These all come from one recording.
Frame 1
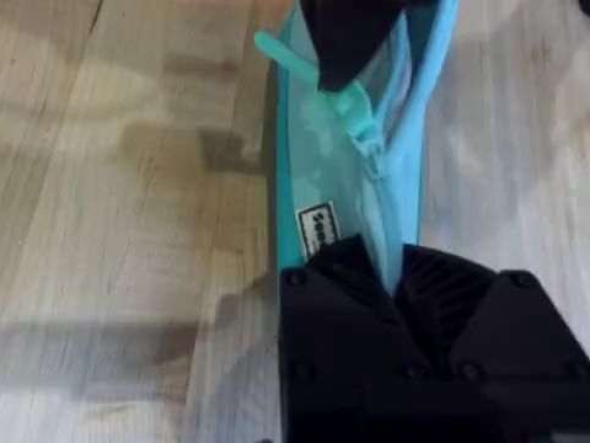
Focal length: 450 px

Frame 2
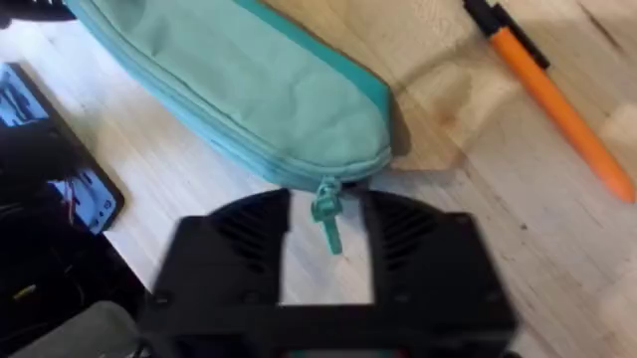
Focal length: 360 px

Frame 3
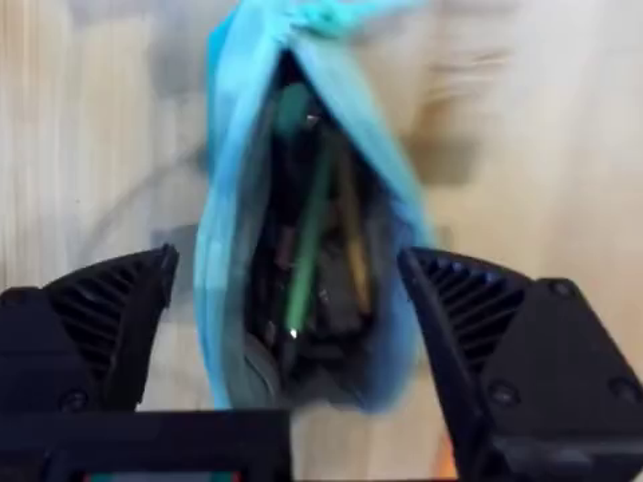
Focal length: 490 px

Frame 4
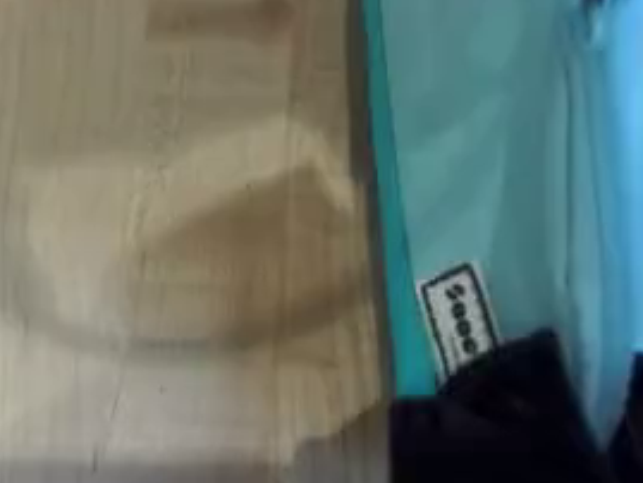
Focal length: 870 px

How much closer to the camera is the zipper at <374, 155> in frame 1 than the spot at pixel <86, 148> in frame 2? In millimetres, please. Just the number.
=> 198
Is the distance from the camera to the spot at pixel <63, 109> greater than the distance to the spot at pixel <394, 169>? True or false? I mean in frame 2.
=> true
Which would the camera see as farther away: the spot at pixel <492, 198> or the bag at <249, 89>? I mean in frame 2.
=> spot at pixel <492, 198>
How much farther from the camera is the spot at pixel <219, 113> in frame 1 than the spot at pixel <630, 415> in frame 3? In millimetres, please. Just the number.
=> 165
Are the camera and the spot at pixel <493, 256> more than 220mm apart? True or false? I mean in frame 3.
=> true
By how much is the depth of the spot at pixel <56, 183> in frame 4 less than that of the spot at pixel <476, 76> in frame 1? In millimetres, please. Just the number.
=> 88
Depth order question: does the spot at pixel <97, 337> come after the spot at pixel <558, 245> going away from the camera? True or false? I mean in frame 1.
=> false
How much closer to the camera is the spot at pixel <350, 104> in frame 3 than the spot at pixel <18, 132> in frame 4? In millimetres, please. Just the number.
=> 68
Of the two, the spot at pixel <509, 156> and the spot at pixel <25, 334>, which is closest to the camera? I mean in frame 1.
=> spot at pixel <25, 334>
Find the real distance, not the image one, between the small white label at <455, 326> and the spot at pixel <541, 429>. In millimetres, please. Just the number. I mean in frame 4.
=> 50
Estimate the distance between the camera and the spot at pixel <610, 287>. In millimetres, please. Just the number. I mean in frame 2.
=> 214
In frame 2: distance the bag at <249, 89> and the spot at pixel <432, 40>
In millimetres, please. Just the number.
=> 114
